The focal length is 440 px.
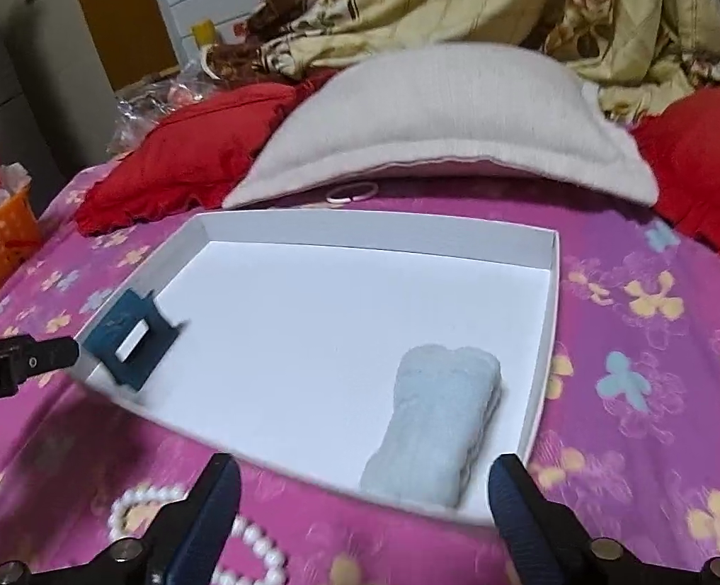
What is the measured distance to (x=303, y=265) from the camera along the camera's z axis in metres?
0.364

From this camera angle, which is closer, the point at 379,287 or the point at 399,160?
the point at 379,287

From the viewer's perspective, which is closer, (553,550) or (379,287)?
(553,550)

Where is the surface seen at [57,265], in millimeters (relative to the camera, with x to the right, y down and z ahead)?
(-436, -53, 524)

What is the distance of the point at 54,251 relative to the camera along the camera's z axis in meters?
0.570

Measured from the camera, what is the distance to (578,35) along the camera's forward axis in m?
0.694

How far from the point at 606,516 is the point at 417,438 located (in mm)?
101

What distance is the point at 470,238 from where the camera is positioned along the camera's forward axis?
12.44 inches

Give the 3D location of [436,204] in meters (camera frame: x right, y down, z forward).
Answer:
(0.071, -0.084, 0.403)

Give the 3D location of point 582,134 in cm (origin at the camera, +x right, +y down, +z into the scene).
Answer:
(19.2, -14.4, 33.1)

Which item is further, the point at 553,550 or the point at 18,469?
the point at 18,469

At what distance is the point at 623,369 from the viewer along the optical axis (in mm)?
221

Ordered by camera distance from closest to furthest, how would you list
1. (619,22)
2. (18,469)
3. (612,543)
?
(612,543)
(18,469)
(619,22)

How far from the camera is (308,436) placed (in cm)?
23.3

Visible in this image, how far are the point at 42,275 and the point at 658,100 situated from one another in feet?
3.634

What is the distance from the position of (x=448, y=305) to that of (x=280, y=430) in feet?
0.451

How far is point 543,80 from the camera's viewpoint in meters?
0.381

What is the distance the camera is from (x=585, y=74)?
72.7 centimetres

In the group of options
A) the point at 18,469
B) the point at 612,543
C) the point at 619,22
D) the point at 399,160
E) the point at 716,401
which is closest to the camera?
the point at 612,543

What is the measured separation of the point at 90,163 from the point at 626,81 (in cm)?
186.2

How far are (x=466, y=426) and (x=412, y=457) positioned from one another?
0.087 ft

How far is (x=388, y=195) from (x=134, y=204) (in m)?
0.354

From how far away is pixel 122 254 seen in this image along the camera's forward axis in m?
0.479
